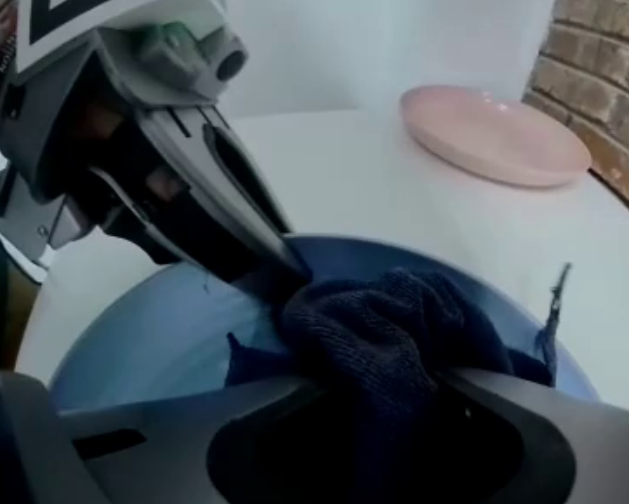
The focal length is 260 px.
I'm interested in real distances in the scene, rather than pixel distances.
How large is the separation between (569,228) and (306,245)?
0.234 m

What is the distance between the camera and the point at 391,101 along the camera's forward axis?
35.5 centimetres

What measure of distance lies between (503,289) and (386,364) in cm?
12.0

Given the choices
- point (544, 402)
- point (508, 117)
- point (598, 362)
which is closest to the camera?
point (544, 402)

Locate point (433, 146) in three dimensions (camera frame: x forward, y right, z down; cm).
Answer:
(23.3, 11.6, -10.8)

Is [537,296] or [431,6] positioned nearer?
[537,296]

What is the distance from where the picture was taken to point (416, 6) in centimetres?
25.3

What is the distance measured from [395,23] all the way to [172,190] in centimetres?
37.5

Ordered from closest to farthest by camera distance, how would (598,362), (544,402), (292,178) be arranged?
1. (544,402)
2. (598,362)
3. (292,178)

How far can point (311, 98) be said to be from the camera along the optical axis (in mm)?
364

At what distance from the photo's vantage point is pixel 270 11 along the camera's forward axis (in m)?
0.282

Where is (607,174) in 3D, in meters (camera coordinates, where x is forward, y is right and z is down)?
(0.193, 0.369, -0.099)

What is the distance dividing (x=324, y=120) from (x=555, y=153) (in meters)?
0.307

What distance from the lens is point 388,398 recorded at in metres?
0.073

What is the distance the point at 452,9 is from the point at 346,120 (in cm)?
23.0

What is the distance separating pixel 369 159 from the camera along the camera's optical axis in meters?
0.248

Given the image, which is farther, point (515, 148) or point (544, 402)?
point (515, 148)

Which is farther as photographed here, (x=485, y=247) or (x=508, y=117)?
(x=508, y=117)

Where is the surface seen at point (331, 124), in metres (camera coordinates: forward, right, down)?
(0.305, 0.015, -0.157)

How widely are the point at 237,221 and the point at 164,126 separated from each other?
0.136ft

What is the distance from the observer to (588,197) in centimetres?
18.9

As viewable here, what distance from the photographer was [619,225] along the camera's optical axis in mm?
158

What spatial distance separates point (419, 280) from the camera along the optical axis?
0.344ft
